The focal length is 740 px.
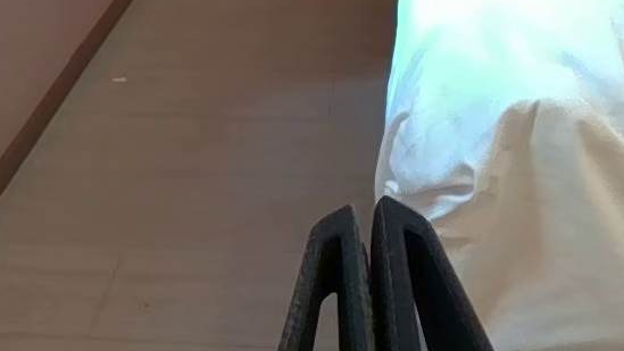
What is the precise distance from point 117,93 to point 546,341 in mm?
1230

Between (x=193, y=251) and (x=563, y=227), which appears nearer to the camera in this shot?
(x=563, y=227)

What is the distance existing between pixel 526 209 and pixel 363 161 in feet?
2.875

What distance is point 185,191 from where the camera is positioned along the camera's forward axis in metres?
1.268

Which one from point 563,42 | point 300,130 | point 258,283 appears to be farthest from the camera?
point 300,130

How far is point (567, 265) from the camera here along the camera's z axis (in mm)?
455

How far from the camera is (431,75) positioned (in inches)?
18.46

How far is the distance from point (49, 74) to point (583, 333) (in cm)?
127.2

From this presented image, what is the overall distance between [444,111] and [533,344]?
16.9 cm

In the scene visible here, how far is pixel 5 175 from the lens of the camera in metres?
1.300

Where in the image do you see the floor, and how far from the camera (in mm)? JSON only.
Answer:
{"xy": [164, 216], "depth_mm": 1211}

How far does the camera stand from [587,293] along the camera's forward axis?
0.459 m

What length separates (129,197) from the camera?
126.1 centimetres

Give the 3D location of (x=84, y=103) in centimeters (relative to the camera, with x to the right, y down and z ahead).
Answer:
(-44.7, -14.0, 152.0)

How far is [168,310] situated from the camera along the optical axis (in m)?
1.037

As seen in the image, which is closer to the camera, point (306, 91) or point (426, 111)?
point (426, 111)

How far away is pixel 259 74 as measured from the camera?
62.73 inches

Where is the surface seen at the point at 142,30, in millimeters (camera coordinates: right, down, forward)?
(-386, -336, 1795)
